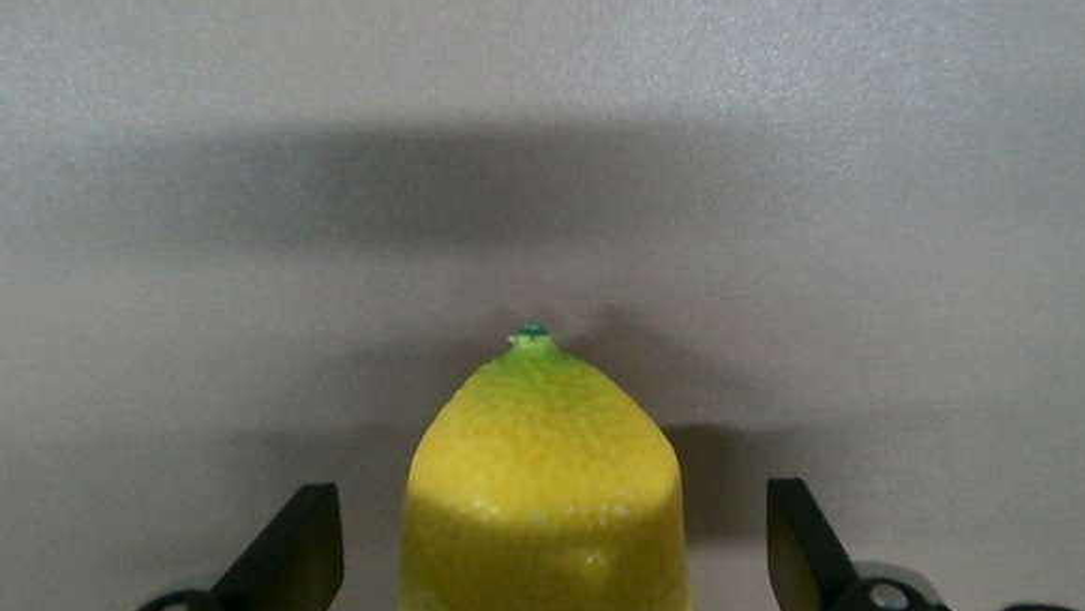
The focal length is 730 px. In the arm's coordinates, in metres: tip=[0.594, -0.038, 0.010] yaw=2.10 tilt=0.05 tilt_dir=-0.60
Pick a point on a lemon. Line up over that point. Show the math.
Lemon: at (544, 553)
Where the gripper would land: (556, 491)
Error right in the picture ≈ 0.002 m
Error up in the picture ≈ 0.010 m, after correcting for the viewing angle (in raw pixels, the point is below the landing spot)
Picture right, in the arm's axes = (cos(yaw), sin(yaw)) = (cos(2.10), sin(2.10)) = (-0.505, 0.863)
Picture up, in the arm's axes = (-sin(yaw), cos(yaw)) = (-0.863, -0.505)
Move = error right × picture right + error up × picture up = 0.002 × (-0.505, 0.863) + 0.010 × (-0.863, -0.505) = (-0.010, -0.003) m
New position = tip + move = (0.594, -0.038) + (-0.010, -0.003) = (0.584, -0.041) m
Length of the move = √((-0.010)² + (-0.003)²) = 0.010 m
Lined up already (within 0.02 m)? 0.010 < 0.02, so yes
